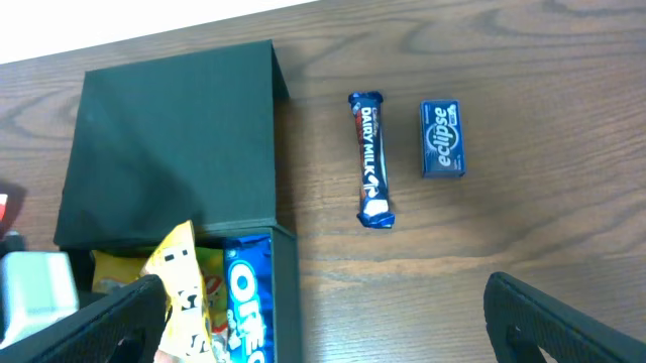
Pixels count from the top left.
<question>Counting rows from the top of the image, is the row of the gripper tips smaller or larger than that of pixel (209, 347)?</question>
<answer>The row number is smaller for the gripper tips.</answer>
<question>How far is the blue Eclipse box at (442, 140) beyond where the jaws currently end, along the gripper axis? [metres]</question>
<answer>The remaining forward travel before the fingers are even with the blue Eclipse box at (442, 140) is 0.236 m.</answer>
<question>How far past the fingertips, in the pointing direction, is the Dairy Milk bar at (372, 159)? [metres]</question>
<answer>In the pointing direction, the distance still to close between the jaws and the Dairy Milk bar at (372, 159) is 0.225 m.</answer>
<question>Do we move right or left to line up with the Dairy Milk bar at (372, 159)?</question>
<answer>The Dairy Milk bar at (372, 159) is positioned to the gripper's right.</answer>
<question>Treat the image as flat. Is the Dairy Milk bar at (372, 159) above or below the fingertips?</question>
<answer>In the image, the Dairy Milk bar at (372, 159) is above the fingertips.</answer>
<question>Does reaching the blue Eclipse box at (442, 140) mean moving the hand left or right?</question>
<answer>The lateral correction needed for the blue Eclipse box at (442, 140) is to the right.</answer>
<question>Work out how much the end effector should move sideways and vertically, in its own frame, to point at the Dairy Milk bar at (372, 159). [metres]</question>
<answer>To line the gripper up with the Dairy Milk bar at (372, 159) in its own frame, it should move 0.049 m to the right and 0.043 m down.</answer>
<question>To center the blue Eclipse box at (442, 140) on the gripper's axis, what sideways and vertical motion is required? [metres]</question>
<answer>The in-plane displacement from the gripper axis to the blue Eclipse box at (442, 140) amounts to 0.118 m to the right and 0.027 m down.</answer>
